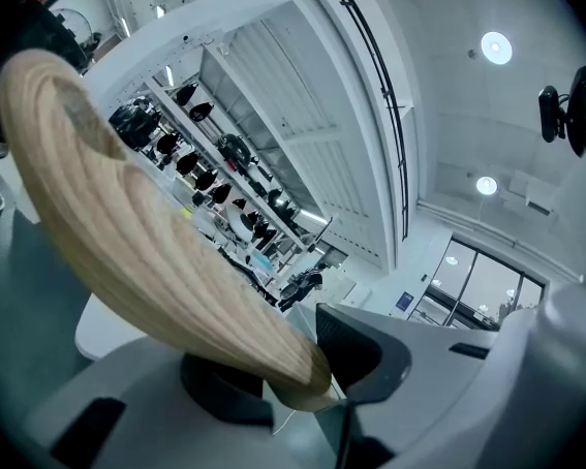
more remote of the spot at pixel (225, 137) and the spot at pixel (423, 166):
the spot at pixel (423, 166)
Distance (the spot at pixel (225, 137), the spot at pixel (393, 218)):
2.8 m
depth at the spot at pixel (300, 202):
2.0 m
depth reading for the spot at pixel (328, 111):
1.7 m
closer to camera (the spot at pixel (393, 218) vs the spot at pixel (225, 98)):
the spot at pixel (225, 98)
